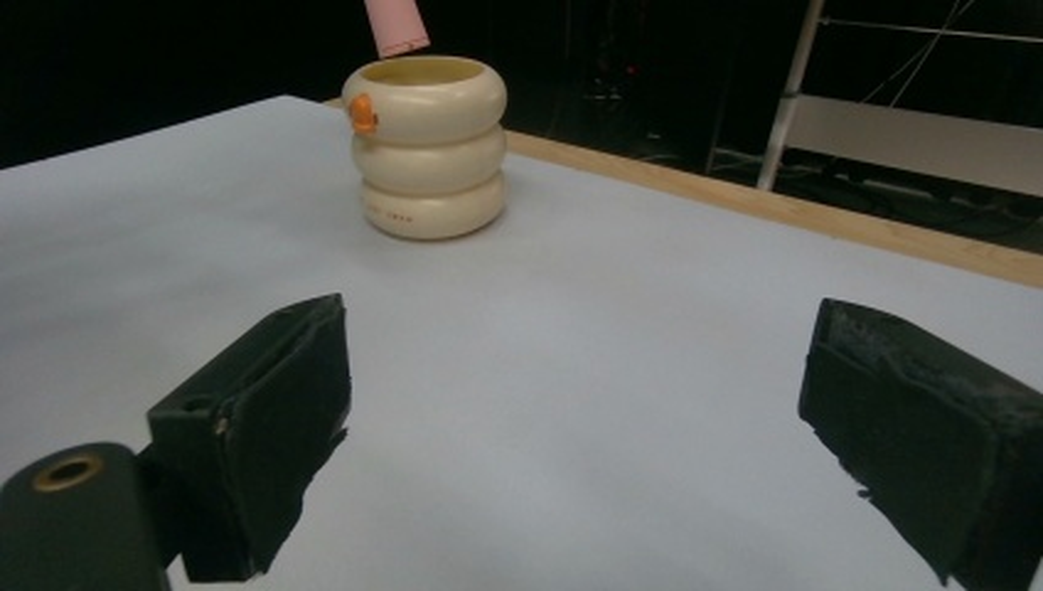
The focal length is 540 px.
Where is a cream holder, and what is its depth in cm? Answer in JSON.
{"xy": [424, 102], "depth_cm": 30.2}
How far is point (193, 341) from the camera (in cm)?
27.4
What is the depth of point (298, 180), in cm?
43.3
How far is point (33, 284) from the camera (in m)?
0.31
